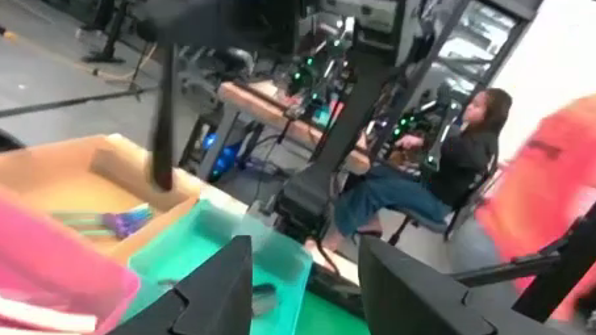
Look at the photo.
I'd like the distance from the camera to the spot at (65,321). I need it in feet.
1.2
How far is it from the spot at (225,99) over to the spot at (469,318) (feet)?
6.5
If I'm looking through this camera, how far away is the spot at (225,99) (feet)?
6.5
